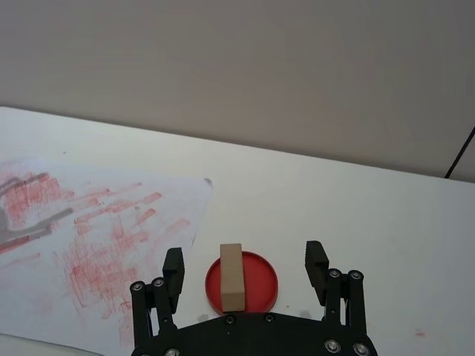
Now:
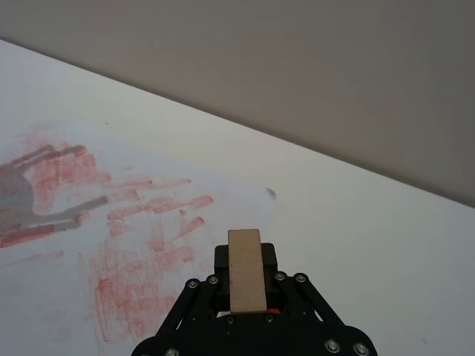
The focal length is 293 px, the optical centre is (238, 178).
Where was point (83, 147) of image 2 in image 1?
[46, 174]
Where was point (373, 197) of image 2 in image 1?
[286, 172]
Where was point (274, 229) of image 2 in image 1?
[213, 209]
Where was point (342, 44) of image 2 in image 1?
[239, 62]
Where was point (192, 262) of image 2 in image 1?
[147, 241]
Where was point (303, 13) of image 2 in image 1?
[206, 45]
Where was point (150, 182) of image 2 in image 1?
[107, 190]
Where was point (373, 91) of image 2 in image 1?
[270, 93]
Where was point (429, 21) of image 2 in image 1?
[289, 39]
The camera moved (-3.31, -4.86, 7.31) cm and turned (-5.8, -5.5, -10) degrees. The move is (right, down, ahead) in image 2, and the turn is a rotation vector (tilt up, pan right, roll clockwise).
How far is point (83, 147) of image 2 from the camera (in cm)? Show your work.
In image 1: (46, 174)
Lens distortion: small
Without the rotation = (46, 174) rotated by (5.8, 5.5, 10) degrees = (88, 116)
Shift in y = 116 − 147 = -31 px
Pixels from centre = 116 − 178 = -62 px
Depth = (focal length × move down − pixels from centre × move ahead) / shift = (293 × (-4.86) − (-62) × 7.31) / (-31) = (-1423.98 − (-453.22)) / (-31) = -970.76 / (-31) = 31.3 cm
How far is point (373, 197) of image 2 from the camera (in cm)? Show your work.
In image 1: (286, 172)
Lens distortion: small
Without the rotation = (286, 172) rotated by (5.8, 5.5, 10) degrees = (319, 153)
Shift in x = 319 − 373 = -54 px
Pixels from centre = 319 − 238 = 81 px
Depth = (focal length × move right − pixels from centre × move ahead) / shift = (293 × (-3.31) − 81 × 7.31) / (-54) = (-969.83 − 592.11) / (-54) = -1561.94 / (-54) = 28.9 cm
